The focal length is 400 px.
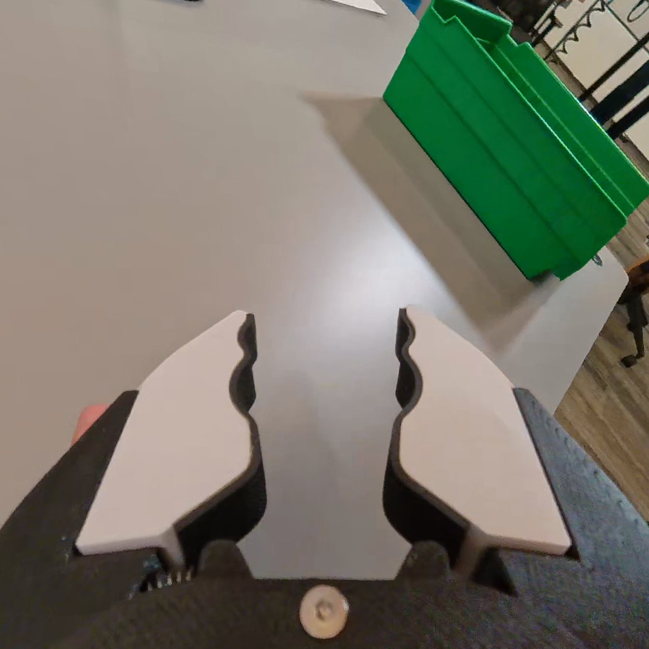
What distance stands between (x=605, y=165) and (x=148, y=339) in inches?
22.68

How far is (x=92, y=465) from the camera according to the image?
2.88 inches

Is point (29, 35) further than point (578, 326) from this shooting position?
No

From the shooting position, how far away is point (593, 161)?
0.51 meters

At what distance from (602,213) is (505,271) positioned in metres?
0.09

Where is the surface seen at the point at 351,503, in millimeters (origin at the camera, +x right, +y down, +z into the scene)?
(14, 92, 200)

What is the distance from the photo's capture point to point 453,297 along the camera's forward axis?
339 mm

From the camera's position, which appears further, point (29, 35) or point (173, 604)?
point (29, 35)

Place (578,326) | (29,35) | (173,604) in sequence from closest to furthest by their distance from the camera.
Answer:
(173,604) → (29,35) → (578,326)

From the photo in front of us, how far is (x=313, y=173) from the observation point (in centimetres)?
32.6

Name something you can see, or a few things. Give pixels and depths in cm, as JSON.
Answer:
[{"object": "green plastic bin", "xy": [509, 142], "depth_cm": 38.6}, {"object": "bare grey table", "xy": [87, 173], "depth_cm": 22.0}]

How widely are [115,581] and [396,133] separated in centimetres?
46.9

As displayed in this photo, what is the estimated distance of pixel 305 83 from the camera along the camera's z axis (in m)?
0.39

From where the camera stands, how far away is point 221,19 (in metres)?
0.37

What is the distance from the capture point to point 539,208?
39.1cm

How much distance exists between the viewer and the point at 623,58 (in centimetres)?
247.9

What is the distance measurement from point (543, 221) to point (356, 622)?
42.8 cm

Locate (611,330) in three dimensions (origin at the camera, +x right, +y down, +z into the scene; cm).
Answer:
(168.7, 3.9, 230.7)
